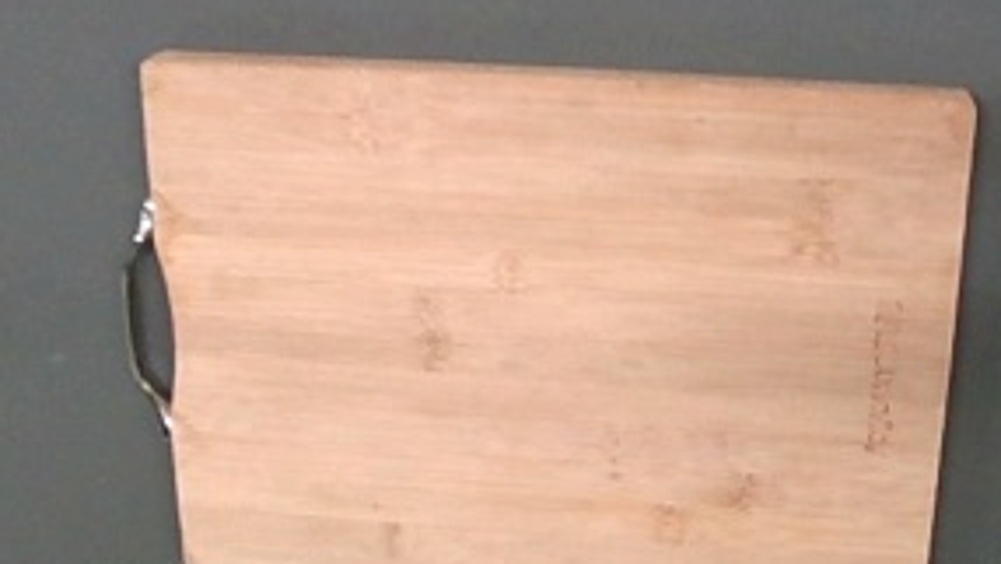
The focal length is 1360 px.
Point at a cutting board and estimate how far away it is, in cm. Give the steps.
Position in the image: (547, 334)
Edges: (173, 319), (949, 361)
Apparent size = sqrt((949 - 173)^2 + (361 - 319)^2) = 777 px
Real size: about 32.5 cm
Depth = focal length * real size / apparent size = 1360 * 32.5 / 777 = 56.9 cm
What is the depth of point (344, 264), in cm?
56.2
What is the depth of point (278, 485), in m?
0.597
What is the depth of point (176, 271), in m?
0.571
